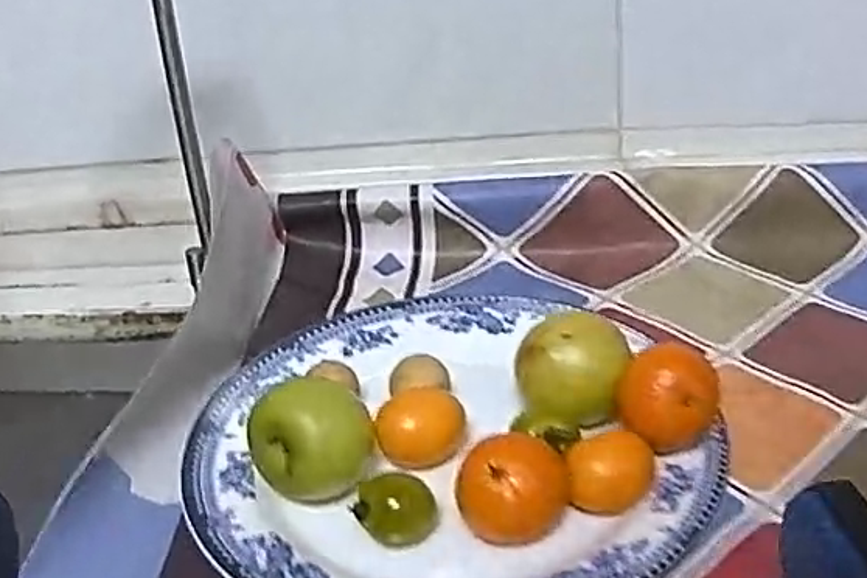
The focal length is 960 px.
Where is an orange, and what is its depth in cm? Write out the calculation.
Position in the image: (507, 493)
Endpoints: (456, 489), (567, 489)
Size in the image = 567 - 456 = 111 px
Real size ≈ 4.0 cm
Distance from the camera = focal length × real size / size in the image = 960 × 4.0 / 111 = 34.6 cm
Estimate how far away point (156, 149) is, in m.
0.566
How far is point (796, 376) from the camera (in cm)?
40.8
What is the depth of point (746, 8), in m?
0.502
